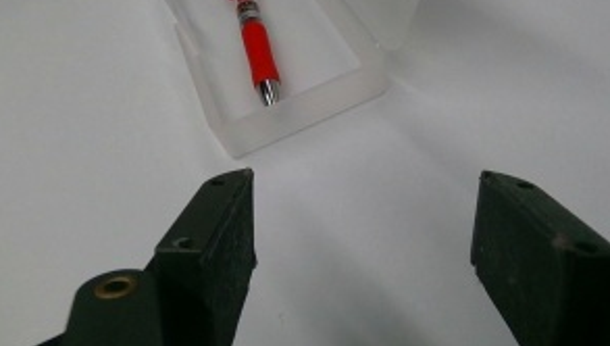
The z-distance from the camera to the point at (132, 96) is 21.7 centimetres.
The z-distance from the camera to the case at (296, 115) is 17.5 centimetres.
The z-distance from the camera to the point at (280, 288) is 14.9 centimetres.
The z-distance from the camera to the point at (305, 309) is 14.3 centimetres.
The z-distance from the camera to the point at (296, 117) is 17.6 centimetres.
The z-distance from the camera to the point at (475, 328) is 12.9 centimetres.
